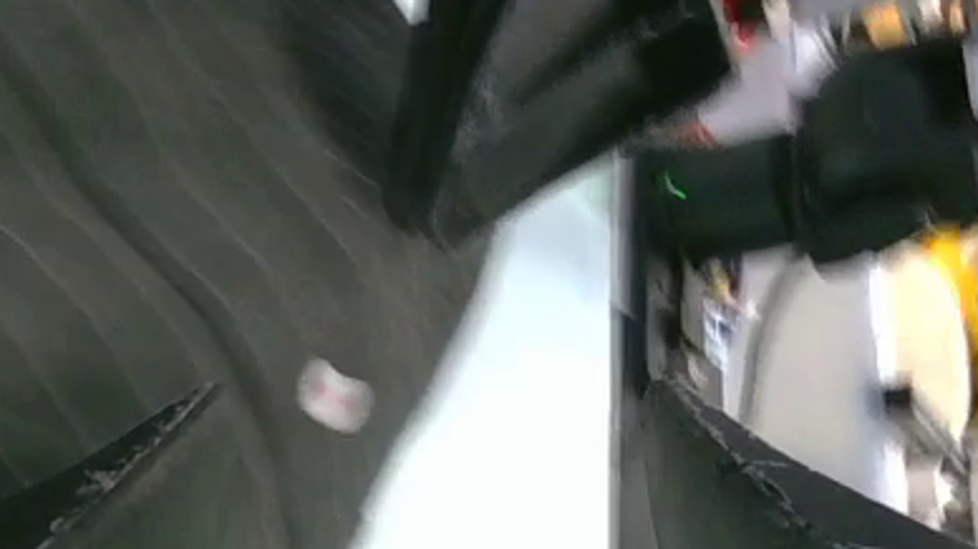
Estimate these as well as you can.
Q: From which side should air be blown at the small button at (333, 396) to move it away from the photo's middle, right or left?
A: right
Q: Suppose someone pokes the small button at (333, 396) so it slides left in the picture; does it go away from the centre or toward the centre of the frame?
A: away from the centre
